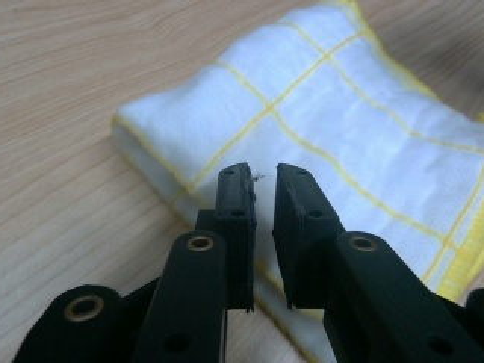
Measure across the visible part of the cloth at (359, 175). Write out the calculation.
Actual size ≈ 11.9 cm
Endpoints: (238, 41), (462, 289)
Apparent size = √((462 - 238)² + (289 - 41)²) = 334 px
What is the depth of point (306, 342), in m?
0.102
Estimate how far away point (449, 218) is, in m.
0.113
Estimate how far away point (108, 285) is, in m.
0.110
